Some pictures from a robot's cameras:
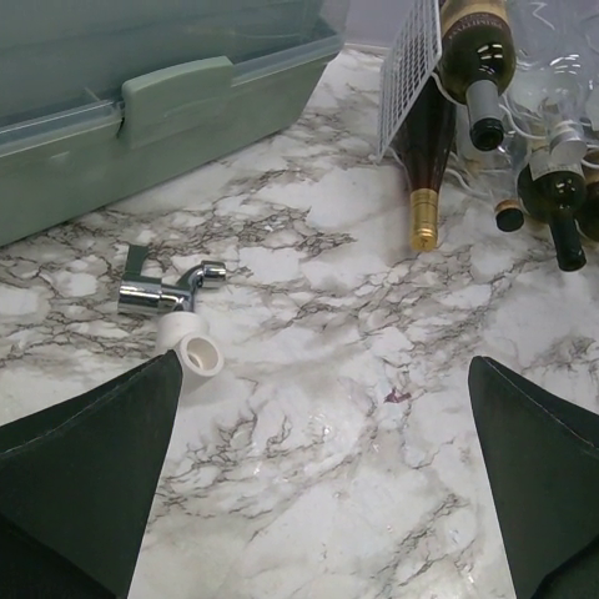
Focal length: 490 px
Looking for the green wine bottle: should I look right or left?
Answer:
right
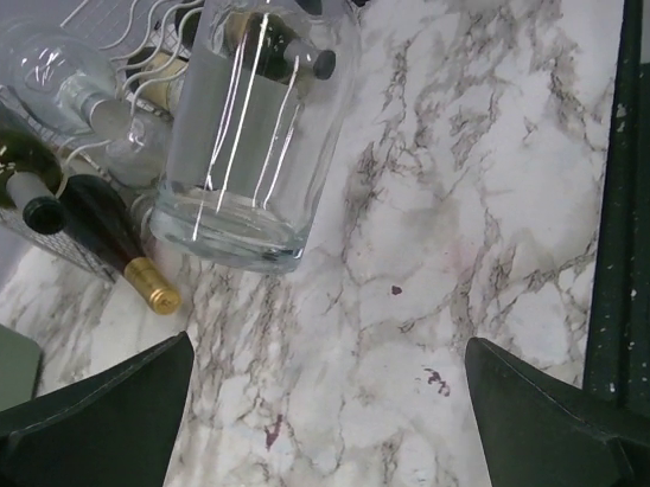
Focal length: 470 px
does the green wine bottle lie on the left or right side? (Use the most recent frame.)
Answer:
left
